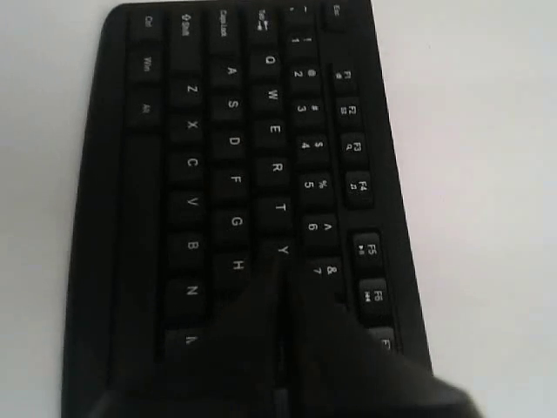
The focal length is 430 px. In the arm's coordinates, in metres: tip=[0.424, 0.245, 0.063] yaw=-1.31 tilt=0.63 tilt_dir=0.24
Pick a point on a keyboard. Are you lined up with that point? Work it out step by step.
Keyboard: at (238, 150)
Spot straight below the gripper: (276, 312)
Gap right in the image ≈ -0.018 m
Gap up in the image ≈ 0.070 m
Image right, in the arm's axes = (cos(yaw), sin(yaw)) = (cos(-1.31), sin(-1.31)) = (0.258, -0.966)
Image up, in the arm's axes = (-sin(yaw), cos(yaw)) = (0.966, 0.258)
Move = gap right · image right + gap up · image up = -0.018 · (0.258, -0.966) + 0.070 · (0.966, 0.258) = (0.063, 0.035) m
Target = tip + move = (0.424, 0.245) + (0.063, 0.035) = (0.487, 0.280) m
Distance to move = √(0.063² + 0.035²) = 0.072 m
Lined up (within 0.02 m)? 0.072 ≥ 0.02, so no
